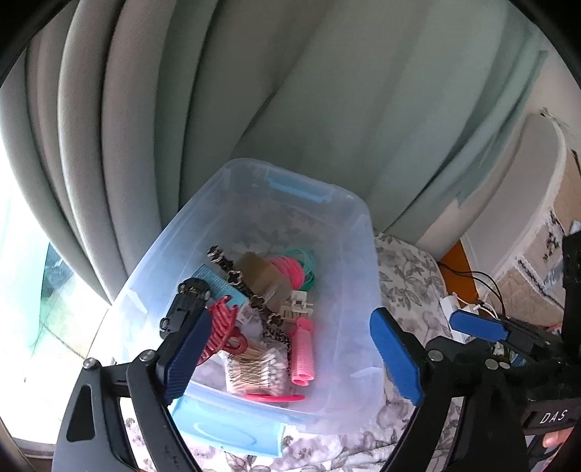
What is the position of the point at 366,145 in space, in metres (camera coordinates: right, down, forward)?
(0.140, -0.189, 0.359)

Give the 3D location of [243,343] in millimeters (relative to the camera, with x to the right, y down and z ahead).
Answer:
(-50, 100, 217)

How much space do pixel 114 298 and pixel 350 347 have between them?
29.2 centimetres

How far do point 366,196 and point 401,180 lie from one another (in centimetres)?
8.7

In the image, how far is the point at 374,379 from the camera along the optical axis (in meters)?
0.144

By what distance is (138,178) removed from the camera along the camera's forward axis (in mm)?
165

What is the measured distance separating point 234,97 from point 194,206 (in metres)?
0.206

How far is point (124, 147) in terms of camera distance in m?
0.127

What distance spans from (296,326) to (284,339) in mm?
26

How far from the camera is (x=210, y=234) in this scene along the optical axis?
0.893ft

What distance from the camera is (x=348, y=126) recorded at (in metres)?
0.331

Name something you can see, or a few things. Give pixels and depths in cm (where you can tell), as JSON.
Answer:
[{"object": "clear plastic bin", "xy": [363, 276]}, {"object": "black clover headband", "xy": [242, 281], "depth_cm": 22.0}, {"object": "tape roll", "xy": [265, 278], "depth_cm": 26.6}, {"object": "black toy car", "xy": [187, 303], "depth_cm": 19.4}]

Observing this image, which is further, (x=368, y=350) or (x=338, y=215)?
(x=338, y=215)

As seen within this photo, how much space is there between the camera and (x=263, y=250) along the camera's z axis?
399 mm

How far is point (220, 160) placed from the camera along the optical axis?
1.219 feet

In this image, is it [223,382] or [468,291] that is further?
[468,291]

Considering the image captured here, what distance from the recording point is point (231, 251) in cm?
37.4
